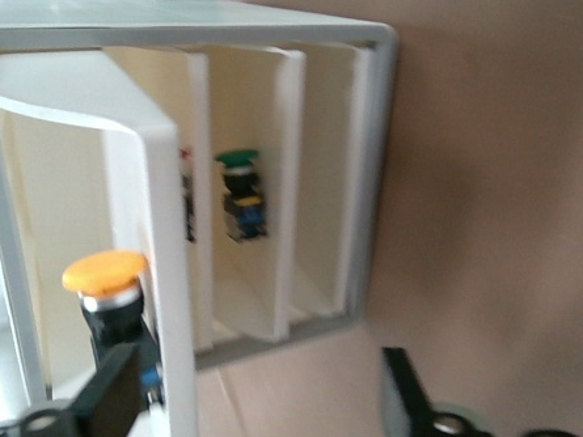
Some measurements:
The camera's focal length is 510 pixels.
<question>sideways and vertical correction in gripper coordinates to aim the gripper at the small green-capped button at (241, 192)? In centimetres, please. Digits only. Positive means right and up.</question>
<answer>-3.3, 3.6</answer>
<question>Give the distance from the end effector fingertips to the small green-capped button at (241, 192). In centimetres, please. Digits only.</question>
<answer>28.7</answer>
